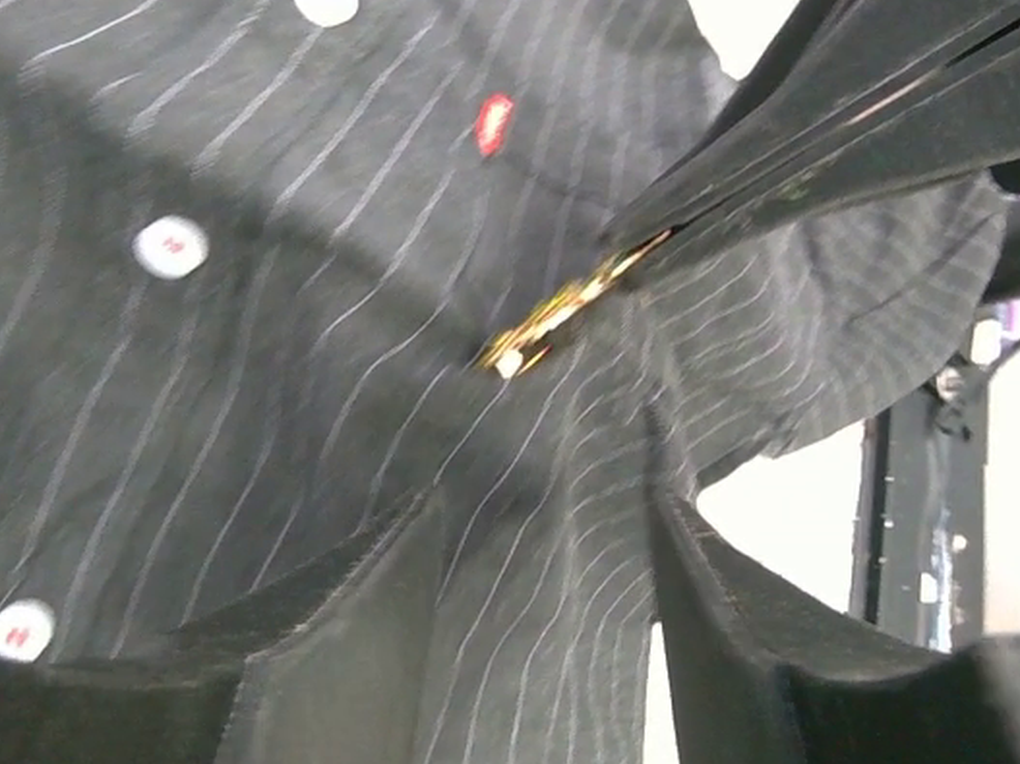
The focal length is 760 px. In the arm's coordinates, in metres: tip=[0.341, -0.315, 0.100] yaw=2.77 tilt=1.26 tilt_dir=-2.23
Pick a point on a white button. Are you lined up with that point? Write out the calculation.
White button: at (171, 246)
Spot straight below the gripper: (374, 536)
Offset right in the picture: about -0.059 m
Offset up in the picture: about 0.064 m
Picture right, in the arm's axes = (cos(yaw), sin(yaw)) = (cos(2.77), sin(2.77)) = (-0.932, 0.363)
Picture up, in the arm's axes = (-sin(yaw), cos(yaw)) = (-0.363, -0.932)
Move = offset right * picture right + offset up * picture up = -0.059 * (-0.932, 0.363) + 0.064 * (-0.363, -0.932) = (0.032, -0.081) m
Target = tip + move = (0.341, -0.315) + (0.032, -0.081) = (0.373, -0.396) m
Length of the move = sqrt(0.032^2 + (-0.081)^2) = 0.087 m
Lined up (within 0.02 m)? 0.087 >= 0.02, so no
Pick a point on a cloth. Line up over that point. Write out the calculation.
Cloth: at (171, 440)
Spot straight below the gripper: (374, 536)
Offset right in the picture: about -0.053 m
Offset up in the picture: about 0.018 m
Picture right, in the arm's axes = (cos(yaw), sin(yaw)) = (cos(2.77), sin(2.77)) = (-0.932, 0.363)
Picture up, in the arm's axes = (-sin(yaw), cos(yaw)) = (-0.363, -0.932)
Move = offset right * picture right + offset up * picture up = -0.053 * (-0.932, 0.363) + 0.018 * (-0.363, -0.932) = (0.043, -0.036) m
Target = tip + move = (0.341, -0.315) + (0.043, -0.036) = (0.384, -0.351) m
Length of the move = sqrt(0.043^2 + (-0.036)^2) = 0.056 m
Lined up already (within 0.02 m)? 0.056 >= 0.02, so no
